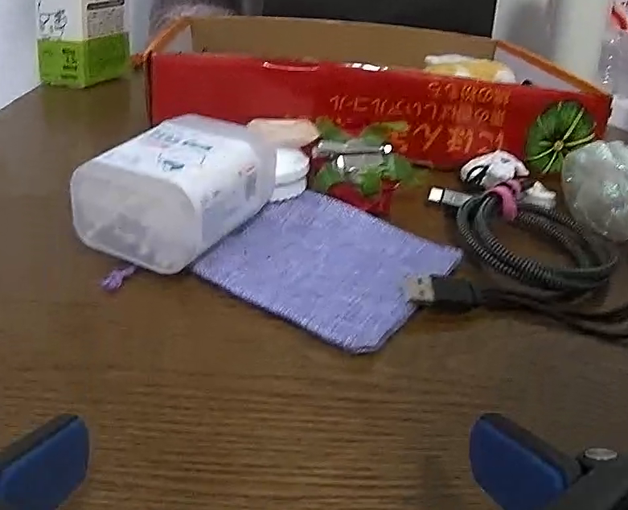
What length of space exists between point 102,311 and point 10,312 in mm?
40

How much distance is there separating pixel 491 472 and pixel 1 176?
0.340 metres

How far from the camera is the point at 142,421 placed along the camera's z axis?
0.182 m

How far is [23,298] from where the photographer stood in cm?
23.5

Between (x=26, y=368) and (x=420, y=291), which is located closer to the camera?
(x=26, y=368)

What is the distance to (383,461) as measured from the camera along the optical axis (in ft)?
0.581

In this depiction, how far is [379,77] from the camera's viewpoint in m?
0.364

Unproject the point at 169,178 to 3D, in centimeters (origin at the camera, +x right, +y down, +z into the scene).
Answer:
(-5.8, -3.1, 23.4)

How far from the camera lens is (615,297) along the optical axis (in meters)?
0.278

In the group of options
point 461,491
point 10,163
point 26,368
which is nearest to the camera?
point 461,491

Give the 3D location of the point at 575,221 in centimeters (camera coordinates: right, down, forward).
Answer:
(16.7, -2.2, 35.7)

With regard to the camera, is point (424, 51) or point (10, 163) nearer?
point (10, 163)

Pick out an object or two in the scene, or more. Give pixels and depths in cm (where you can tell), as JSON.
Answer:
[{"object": "red cardboard box", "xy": [369, 112], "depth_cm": 37.6}, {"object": "purple cloth pouch", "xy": [329, 273], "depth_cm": 26.5}, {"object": "clear plastic tub", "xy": [168, 192]}, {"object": "coiled black cable", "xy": [530, 248]}]

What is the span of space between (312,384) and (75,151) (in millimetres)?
271

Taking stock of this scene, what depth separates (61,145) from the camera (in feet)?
1.306

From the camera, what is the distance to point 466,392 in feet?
0.686

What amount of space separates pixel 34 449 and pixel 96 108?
1.431ft

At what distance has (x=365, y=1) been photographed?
1.962ft
